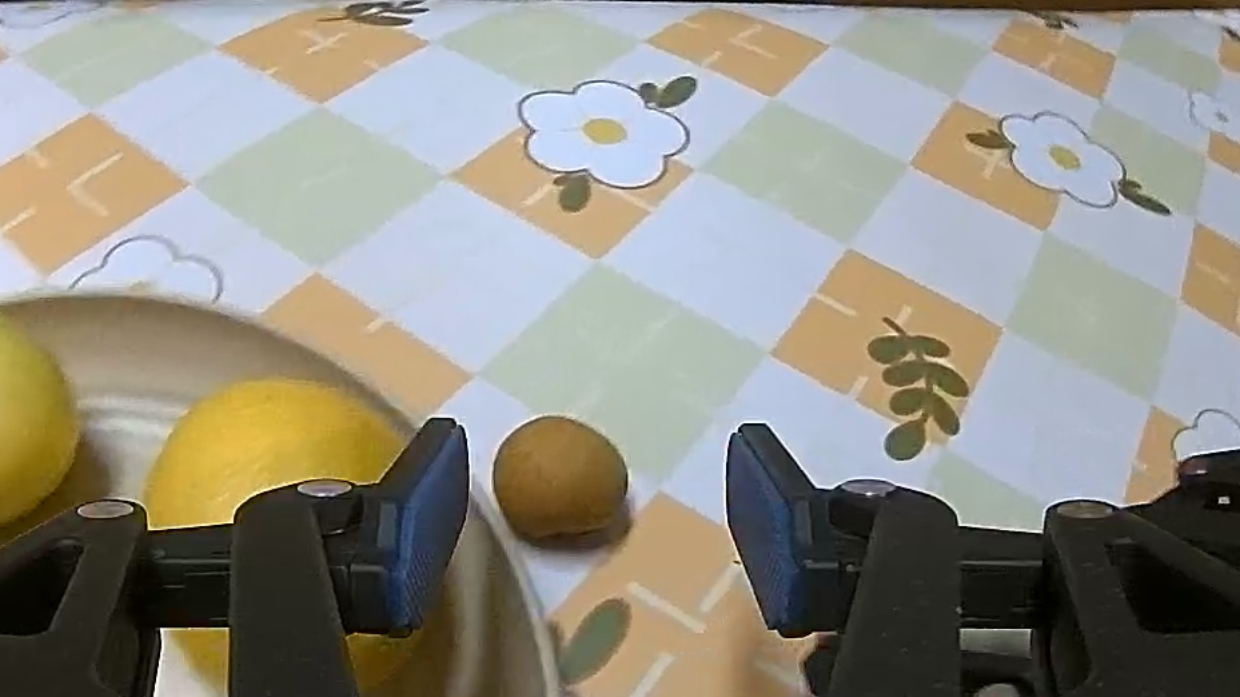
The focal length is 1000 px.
If the robot picked up the beige plate located at [136, 357], it would carry it to the small brown round fruit located at [559, 477] by moving it to the right in the frame.
the on-screen vertical direction for getting the small brown round fruit located at [559, 477] to the beige plate located at [136, 357] is up
